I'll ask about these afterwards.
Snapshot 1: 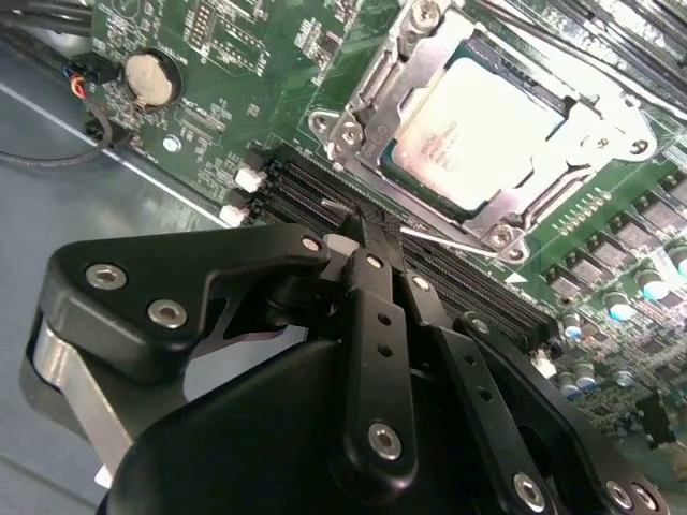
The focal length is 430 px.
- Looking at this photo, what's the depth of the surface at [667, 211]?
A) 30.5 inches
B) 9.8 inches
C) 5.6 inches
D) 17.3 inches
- C
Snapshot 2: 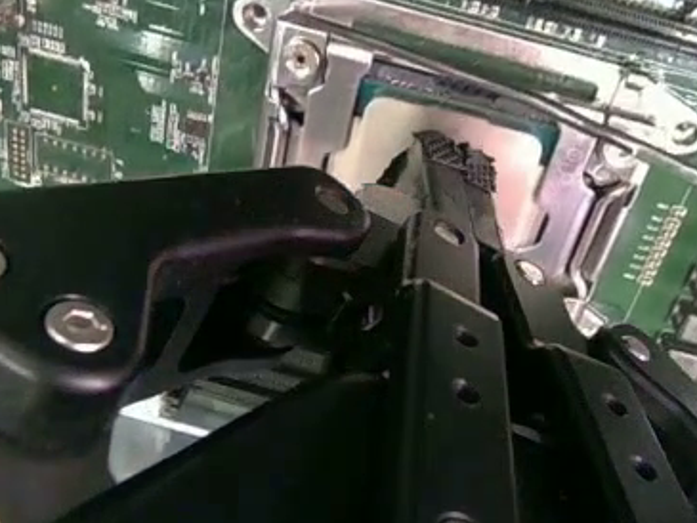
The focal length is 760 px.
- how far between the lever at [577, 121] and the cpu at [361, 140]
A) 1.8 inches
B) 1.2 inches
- A
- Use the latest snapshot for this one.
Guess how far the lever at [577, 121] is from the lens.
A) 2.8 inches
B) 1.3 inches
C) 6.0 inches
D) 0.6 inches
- C
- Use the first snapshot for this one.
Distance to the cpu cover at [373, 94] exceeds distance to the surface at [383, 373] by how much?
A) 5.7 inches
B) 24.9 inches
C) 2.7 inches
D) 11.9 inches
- C
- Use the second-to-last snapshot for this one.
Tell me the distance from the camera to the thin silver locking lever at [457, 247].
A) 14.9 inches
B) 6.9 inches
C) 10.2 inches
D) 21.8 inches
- B
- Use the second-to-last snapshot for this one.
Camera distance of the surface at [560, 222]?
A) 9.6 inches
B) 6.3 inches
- B
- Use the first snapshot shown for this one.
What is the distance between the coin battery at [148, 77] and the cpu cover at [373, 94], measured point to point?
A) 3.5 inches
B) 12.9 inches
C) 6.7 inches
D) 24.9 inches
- A
